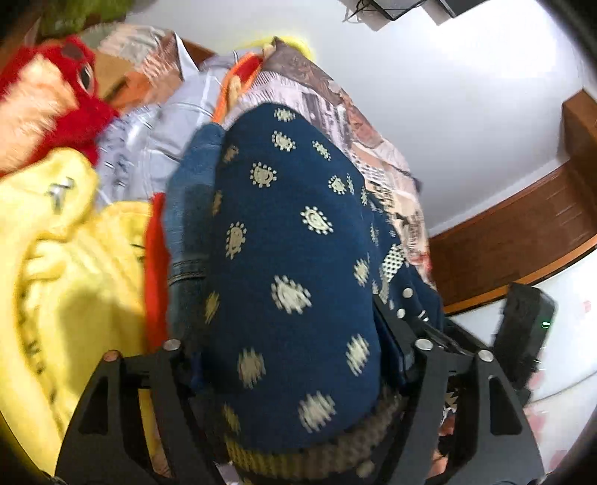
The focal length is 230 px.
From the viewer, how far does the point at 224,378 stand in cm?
6.3

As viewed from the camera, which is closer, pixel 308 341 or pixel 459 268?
pixel 308 341

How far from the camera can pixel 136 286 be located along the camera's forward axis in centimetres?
17.9

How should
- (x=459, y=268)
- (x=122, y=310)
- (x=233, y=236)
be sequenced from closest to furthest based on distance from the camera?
(x=233, y=236) → (x=122, y=310) → (x=459, y=268)

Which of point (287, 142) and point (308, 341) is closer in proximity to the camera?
point (308, 341)

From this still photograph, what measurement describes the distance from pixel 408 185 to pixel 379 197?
16.7 cm

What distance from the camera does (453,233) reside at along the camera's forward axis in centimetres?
191.4

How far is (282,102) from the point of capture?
0.34 metres

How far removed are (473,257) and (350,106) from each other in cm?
192.0

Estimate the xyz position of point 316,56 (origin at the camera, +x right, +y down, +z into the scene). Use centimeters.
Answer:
(8.9, -96.3, 91.6)

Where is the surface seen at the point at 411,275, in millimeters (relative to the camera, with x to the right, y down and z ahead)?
(102, 32, 189)

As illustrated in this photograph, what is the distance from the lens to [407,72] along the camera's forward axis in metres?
0.91

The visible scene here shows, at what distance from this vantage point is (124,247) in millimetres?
186

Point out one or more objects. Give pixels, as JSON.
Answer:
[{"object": "red plush toy", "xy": [49, 97]}]

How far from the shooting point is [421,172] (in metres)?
1.56

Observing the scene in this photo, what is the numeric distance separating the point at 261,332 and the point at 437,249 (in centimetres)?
241.5

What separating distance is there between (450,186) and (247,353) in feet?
6.93

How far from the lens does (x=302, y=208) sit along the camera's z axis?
0.263 feet
